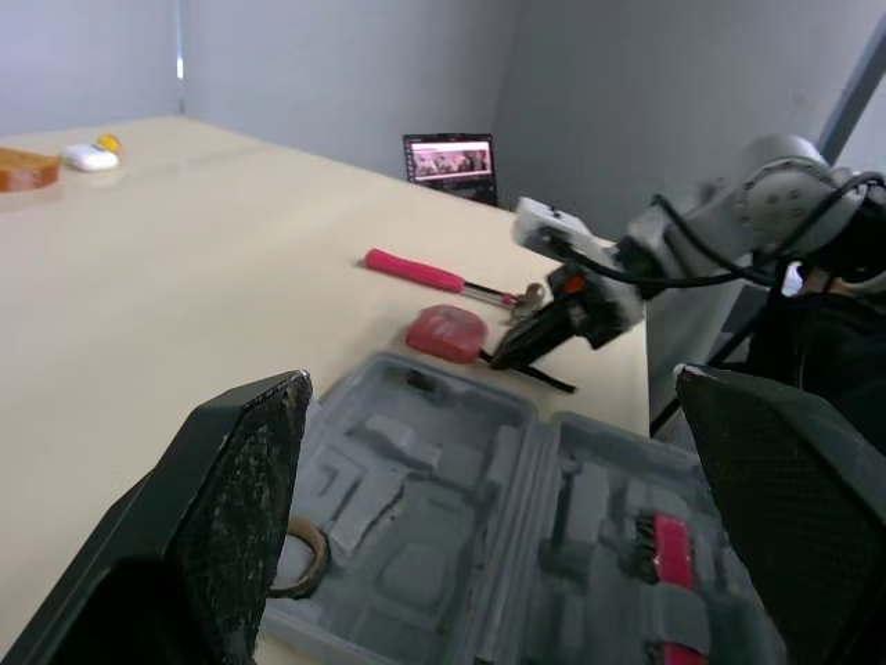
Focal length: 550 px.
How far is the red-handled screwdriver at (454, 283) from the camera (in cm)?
52.5
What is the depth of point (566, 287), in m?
0.381
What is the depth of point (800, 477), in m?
0.068
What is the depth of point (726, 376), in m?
0.093
